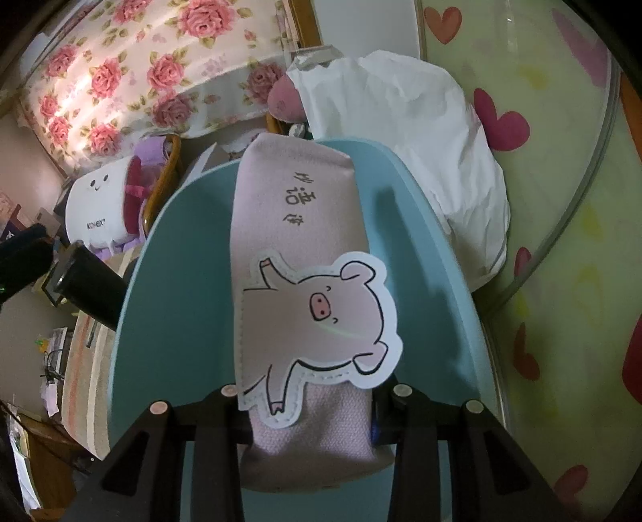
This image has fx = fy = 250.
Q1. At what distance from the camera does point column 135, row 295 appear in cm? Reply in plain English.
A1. Roughly 17.3 cm from the viewpoint.

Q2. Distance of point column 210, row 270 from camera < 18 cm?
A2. No

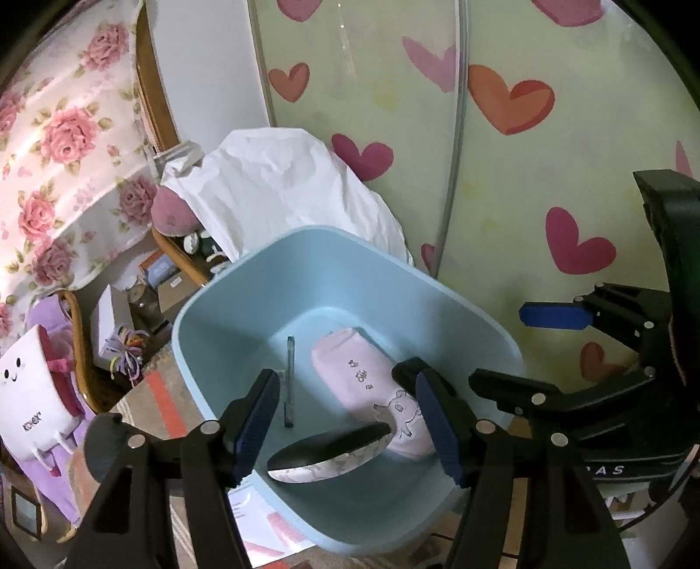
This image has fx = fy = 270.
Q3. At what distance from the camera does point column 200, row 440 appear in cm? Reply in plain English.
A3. Roughly 6.7 cm from the viewpoint.

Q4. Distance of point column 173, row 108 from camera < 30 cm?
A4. No

